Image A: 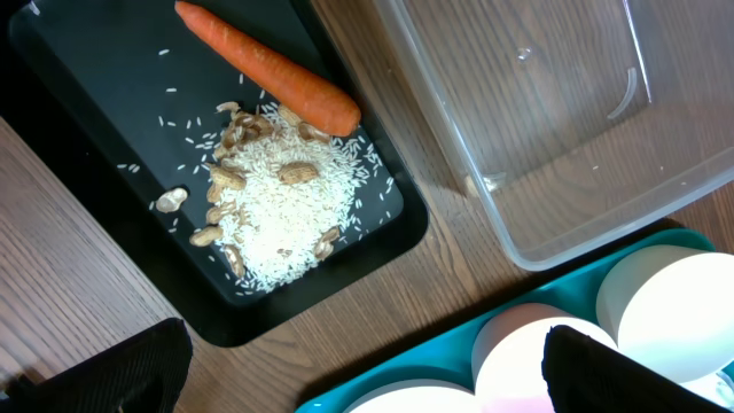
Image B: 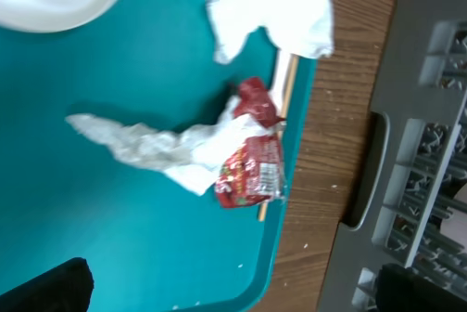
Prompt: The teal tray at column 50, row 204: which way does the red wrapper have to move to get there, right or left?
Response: left

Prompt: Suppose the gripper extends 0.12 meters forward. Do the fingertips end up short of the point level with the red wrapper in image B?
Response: Yes.

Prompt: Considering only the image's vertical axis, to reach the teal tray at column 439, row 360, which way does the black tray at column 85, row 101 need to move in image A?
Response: down

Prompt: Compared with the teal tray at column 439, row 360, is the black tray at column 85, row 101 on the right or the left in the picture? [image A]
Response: left

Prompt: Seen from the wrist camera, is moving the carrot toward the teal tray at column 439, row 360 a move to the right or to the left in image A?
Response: right

